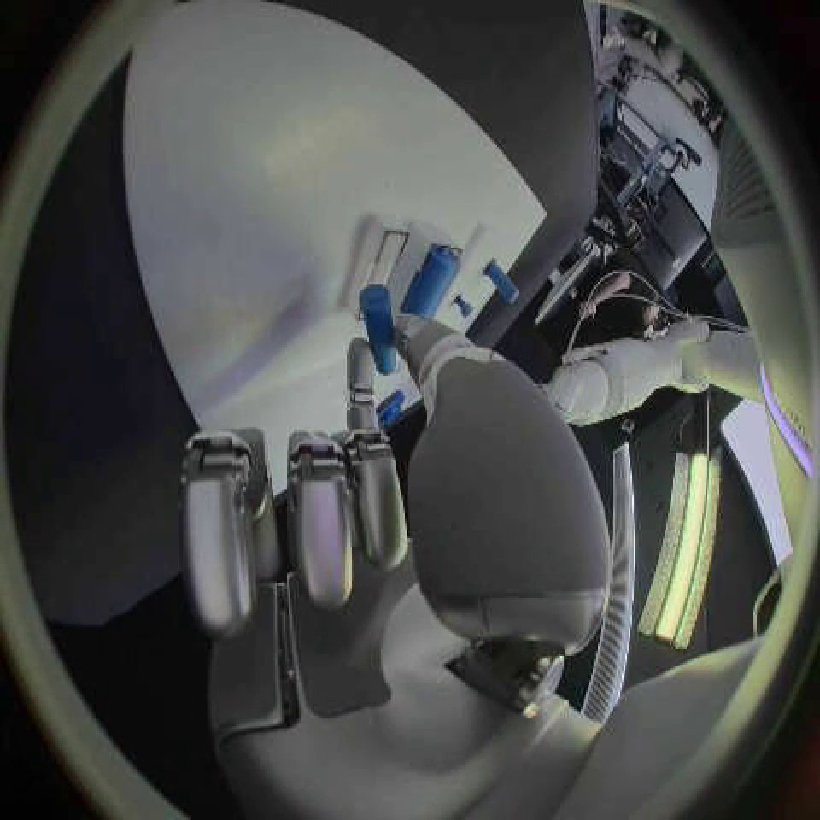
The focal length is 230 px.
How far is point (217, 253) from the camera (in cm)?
6.8
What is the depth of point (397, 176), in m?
0.098
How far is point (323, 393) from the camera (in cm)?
20.2
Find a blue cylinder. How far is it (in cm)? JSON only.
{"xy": [439, 269], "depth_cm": 13.5}
